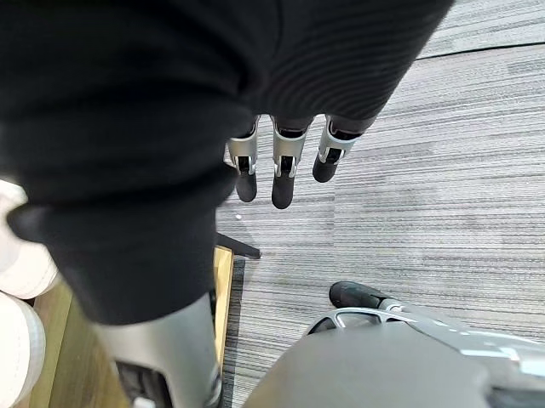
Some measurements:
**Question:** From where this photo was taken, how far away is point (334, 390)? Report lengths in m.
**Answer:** Point (334, 390) sits about 0.076 meters away.

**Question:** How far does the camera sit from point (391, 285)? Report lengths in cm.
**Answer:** About 51.6 centimeters.

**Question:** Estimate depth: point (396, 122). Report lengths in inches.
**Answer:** Close to 23.6 inches.

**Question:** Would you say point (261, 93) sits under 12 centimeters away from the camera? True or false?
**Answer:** True.

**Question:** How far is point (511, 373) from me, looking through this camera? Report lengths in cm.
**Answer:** 13.1 centimeters.

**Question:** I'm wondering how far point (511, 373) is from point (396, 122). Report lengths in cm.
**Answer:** I'd say 58.1 centimeters.

